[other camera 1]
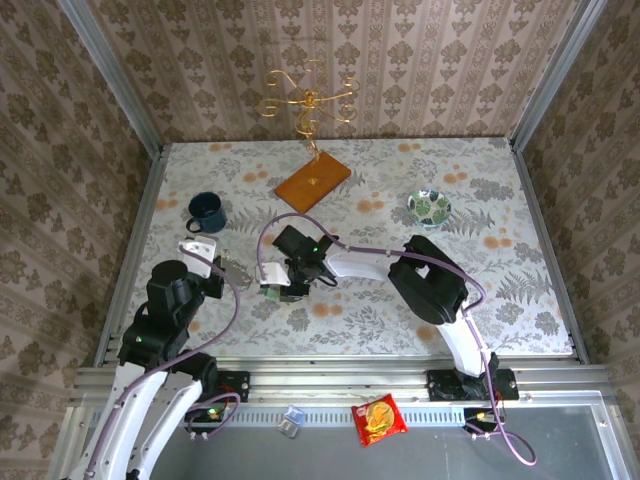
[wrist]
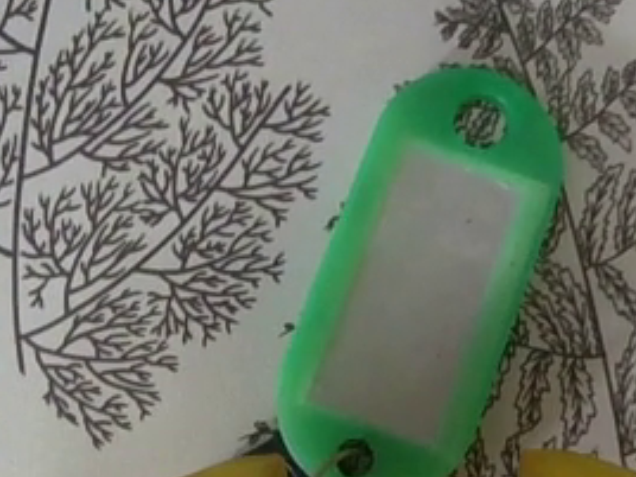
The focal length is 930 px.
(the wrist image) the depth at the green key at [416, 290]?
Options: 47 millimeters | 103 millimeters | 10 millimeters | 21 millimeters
103 millimeters
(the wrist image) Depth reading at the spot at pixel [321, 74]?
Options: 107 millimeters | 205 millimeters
107 millimeters
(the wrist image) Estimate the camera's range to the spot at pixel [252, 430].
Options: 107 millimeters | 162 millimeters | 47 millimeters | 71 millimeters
107 millimeters
